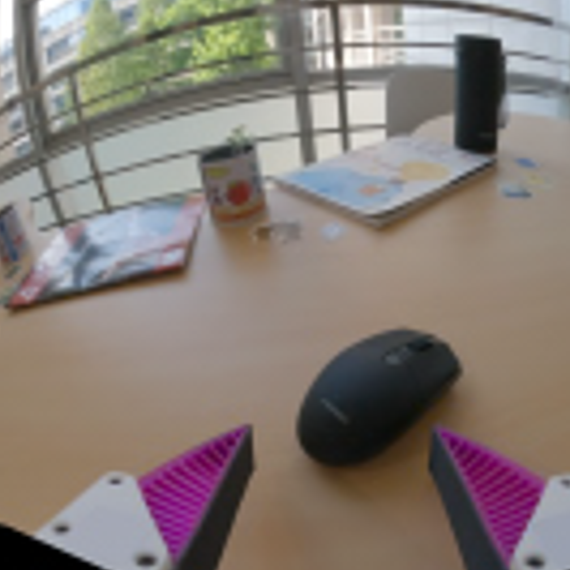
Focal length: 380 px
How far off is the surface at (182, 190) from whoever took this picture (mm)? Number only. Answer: 1878
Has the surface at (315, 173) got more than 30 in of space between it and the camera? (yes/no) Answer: no
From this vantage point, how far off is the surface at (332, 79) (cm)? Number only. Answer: 152.8
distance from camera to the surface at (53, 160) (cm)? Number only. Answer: 175.2
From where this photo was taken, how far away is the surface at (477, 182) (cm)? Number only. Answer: 45.4
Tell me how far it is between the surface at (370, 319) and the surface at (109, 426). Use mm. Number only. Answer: 214
